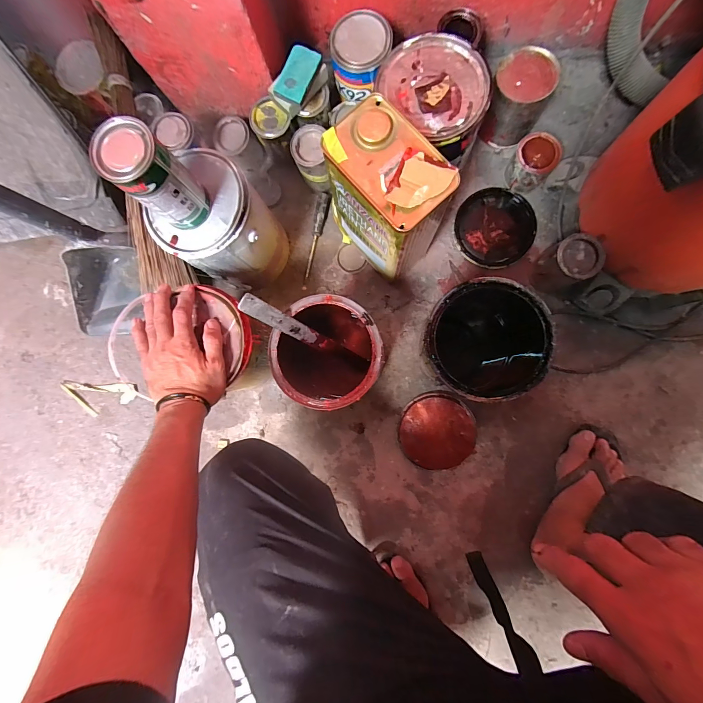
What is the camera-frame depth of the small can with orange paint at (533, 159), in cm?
61.3
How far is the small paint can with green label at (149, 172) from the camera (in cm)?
42.2
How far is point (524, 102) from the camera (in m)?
0.554
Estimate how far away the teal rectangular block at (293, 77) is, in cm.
53.1
